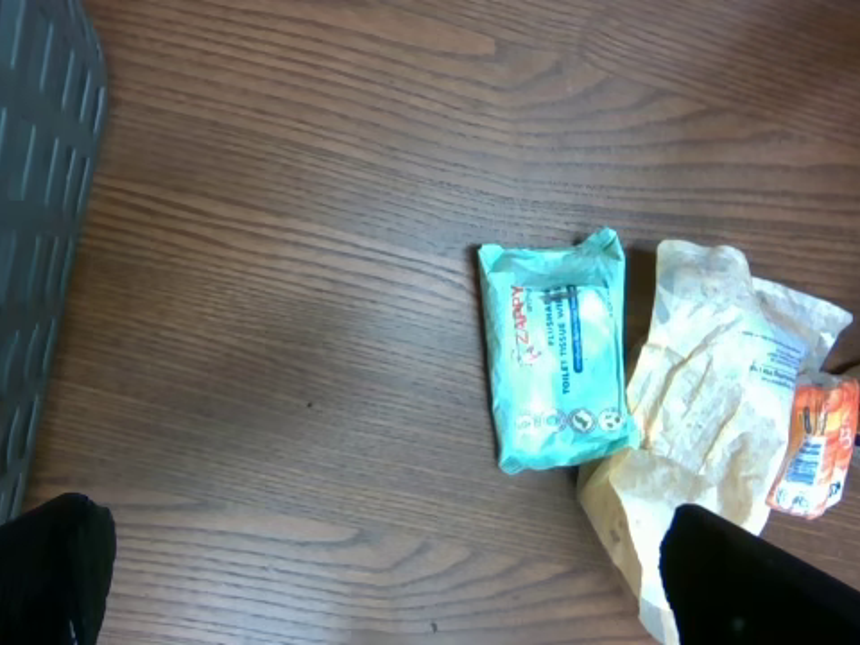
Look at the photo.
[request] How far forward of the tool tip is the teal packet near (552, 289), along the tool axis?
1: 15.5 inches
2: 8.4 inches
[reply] 2
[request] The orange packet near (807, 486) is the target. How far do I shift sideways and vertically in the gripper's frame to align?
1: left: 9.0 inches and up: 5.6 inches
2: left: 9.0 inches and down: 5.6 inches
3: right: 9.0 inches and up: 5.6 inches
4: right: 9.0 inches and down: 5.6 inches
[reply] 4
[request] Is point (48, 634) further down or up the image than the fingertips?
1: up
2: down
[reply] 2
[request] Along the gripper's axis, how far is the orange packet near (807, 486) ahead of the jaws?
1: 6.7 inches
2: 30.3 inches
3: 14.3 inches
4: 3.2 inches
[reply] 1
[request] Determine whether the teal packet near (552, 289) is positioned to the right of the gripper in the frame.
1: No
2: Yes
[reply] 2
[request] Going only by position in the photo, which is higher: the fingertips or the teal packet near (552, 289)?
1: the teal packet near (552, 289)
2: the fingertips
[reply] 1
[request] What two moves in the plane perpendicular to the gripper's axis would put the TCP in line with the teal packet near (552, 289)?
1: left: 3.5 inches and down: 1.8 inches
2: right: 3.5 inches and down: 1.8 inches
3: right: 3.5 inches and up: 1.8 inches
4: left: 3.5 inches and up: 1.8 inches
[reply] 2
